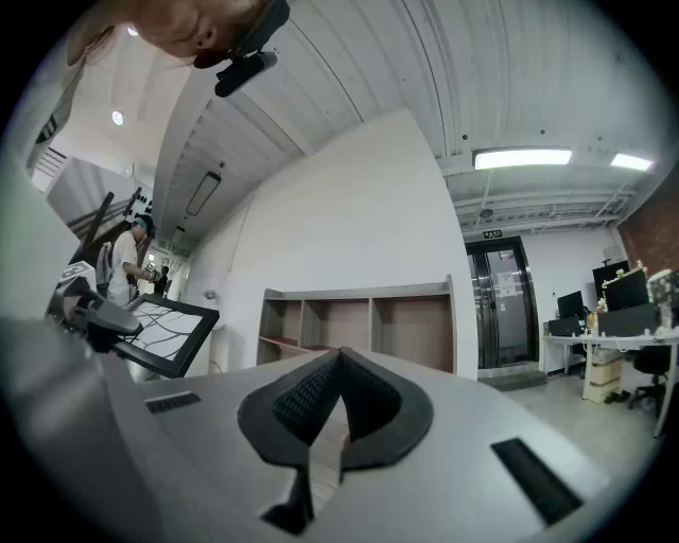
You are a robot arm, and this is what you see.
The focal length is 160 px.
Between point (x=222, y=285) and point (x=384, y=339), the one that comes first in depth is point (x=384, y=339).
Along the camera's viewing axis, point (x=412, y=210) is 67cm out.
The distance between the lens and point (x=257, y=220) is 144cm.
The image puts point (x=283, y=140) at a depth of 133cm.
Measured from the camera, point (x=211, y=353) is 121cm away.
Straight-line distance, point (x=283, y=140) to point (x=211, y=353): 226cm.
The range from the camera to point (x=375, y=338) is 50cm.
